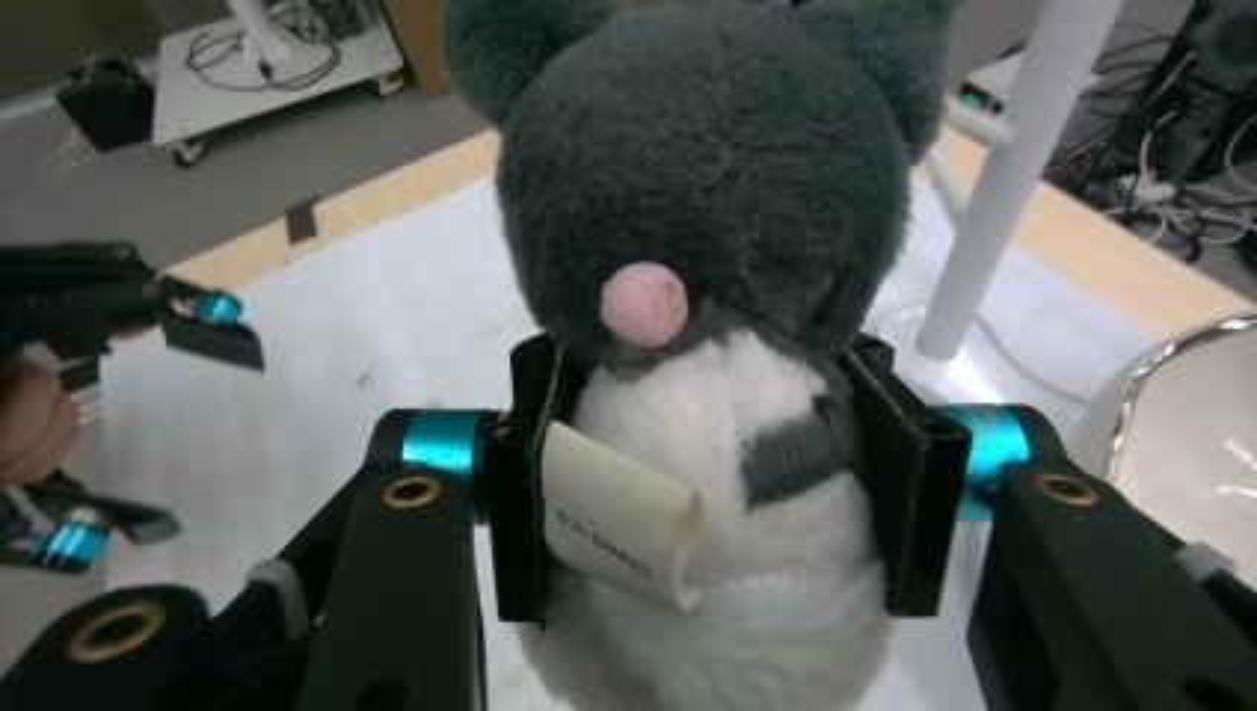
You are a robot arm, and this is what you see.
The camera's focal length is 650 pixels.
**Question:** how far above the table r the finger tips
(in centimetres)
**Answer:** The drop is 18.5 cm.

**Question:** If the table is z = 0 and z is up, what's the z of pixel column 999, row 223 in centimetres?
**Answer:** It's 9.7 cm up.

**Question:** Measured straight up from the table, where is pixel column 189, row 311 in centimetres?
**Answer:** Its height is 10.2 cm.

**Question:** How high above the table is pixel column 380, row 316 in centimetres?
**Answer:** Its height is 0.0 cm.

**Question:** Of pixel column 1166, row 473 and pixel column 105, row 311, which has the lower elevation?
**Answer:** Pixel column 1166, row 473 is lower.

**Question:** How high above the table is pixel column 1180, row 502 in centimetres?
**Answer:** Its height is 1.8 cm.

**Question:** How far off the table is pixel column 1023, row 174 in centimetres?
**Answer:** Its height is 12.1 cm.

